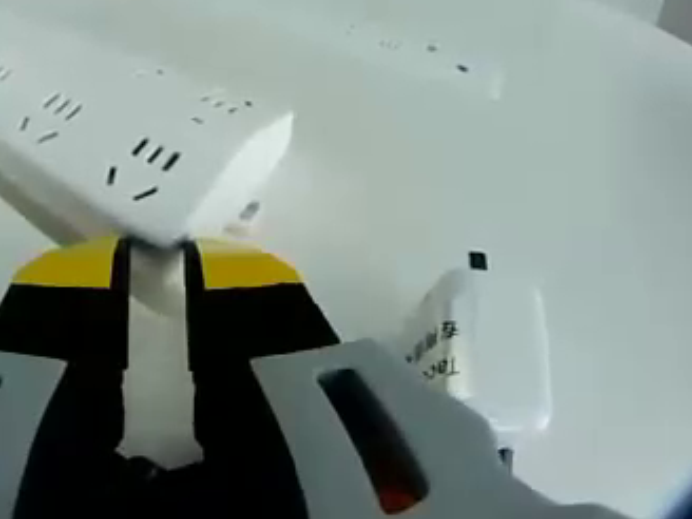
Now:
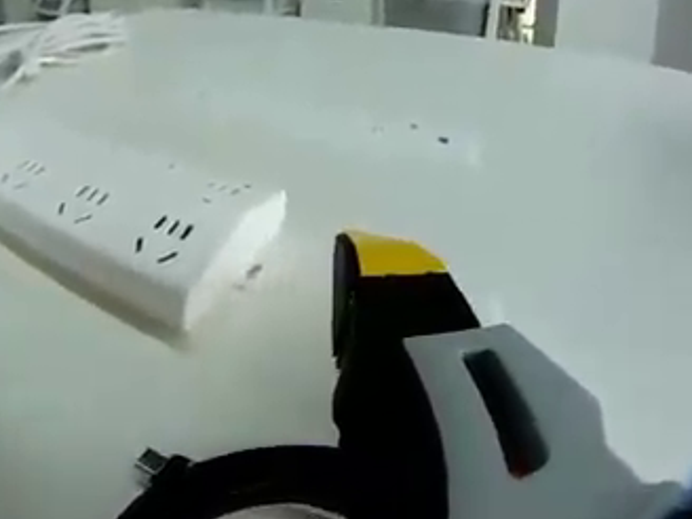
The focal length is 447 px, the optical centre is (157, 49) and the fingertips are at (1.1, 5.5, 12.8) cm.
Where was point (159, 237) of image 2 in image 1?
[137, 166]
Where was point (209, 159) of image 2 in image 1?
[204, 64]
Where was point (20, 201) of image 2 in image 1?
out of view
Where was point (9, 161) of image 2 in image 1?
out of view
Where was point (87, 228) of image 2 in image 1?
[52, 150]
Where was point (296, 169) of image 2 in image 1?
[301, 82]
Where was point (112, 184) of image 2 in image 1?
[87, 94]
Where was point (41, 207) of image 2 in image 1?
[2, 121]
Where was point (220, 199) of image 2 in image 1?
[214, 119]
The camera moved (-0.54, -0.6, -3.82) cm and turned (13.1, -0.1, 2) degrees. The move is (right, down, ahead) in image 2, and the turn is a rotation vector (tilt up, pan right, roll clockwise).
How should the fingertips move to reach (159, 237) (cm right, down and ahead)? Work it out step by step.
Match in image 1: (137, 166)
Lens distortion: too large to triangulate
Estimated depth ≈ 17.0 cm
Right of the camera ≈ 0.1 cm
Down from the camera ≈ 7.6 cm
From the fingertips = (right, down, depth) - fingertips = (0.1, 7.6, 17.0) - (1.1, 5.5, 12.8) = (-1.0, 2.1, 4.2) cm
Is that point where the fingertips would close? no
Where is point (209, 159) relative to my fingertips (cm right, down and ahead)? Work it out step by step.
Match in image 1: (204, 64)
Lens distortion: small
Without the rotation = (204, 64) rotated by (-13.1, 0.1, -2) degrees = (209, 167)
Parallax in y = 167 - 159 = 8 px, too small to triangulate
Estimated depth ≈ 29.6 cm
Right of the camera ≈ 3.6 cm
Down from the camera ≈ 7.5 cm
From the fingertips = (right, down, depth) - fingertips = (3.6, 7.5, 29.6) - (1.1, 5.5, 12.8) = (2.5, 2.0, 16.8) cm
Is that point where the fingertips would close? no
